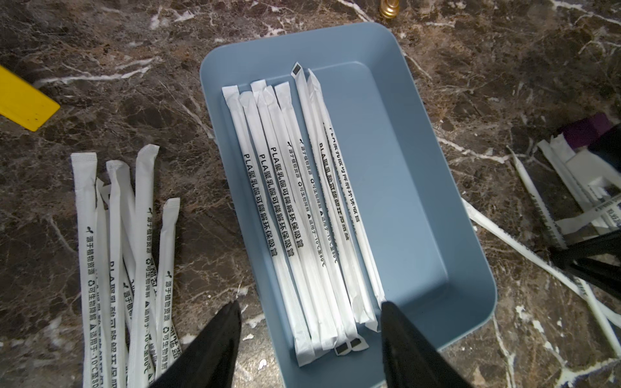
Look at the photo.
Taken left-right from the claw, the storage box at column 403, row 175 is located 105 millimeters right.
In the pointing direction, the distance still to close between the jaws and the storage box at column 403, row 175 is 150 millimeters.
